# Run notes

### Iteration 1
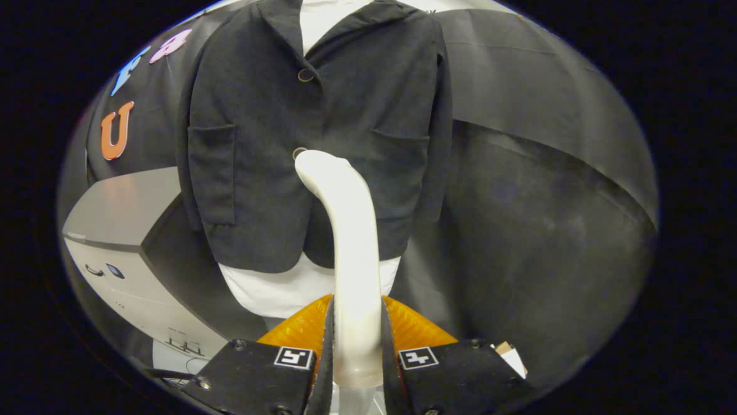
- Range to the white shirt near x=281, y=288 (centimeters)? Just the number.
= 30.2
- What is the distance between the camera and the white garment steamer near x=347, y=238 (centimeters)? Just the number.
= 12.7

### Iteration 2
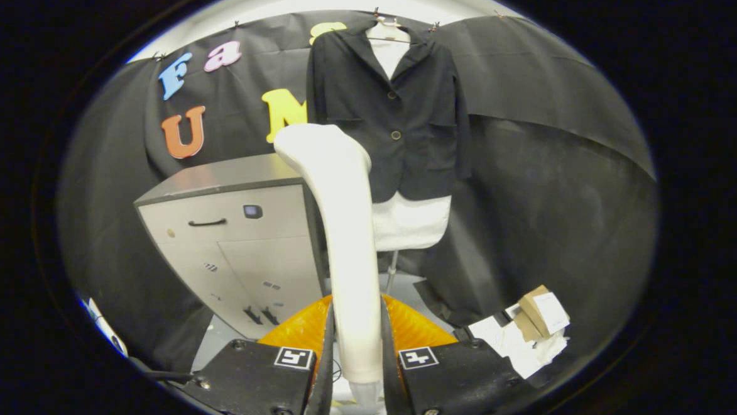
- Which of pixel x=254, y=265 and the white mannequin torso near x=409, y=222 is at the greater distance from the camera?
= white mannequin torso near x=409, y=222
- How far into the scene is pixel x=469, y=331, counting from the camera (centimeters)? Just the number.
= 49.5
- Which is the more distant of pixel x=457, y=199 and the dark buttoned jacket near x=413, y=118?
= pixel x=457, y=199
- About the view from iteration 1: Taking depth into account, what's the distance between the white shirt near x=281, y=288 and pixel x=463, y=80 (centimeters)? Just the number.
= 76.8
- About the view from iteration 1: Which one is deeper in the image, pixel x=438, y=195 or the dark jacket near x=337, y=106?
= pixel x=438, y=195
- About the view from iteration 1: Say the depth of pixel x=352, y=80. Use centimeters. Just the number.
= 21.0
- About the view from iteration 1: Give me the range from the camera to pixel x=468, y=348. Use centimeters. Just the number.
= 5.7
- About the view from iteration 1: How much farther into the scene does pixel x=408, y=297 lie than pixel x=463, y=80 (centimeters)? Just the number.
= 44.7
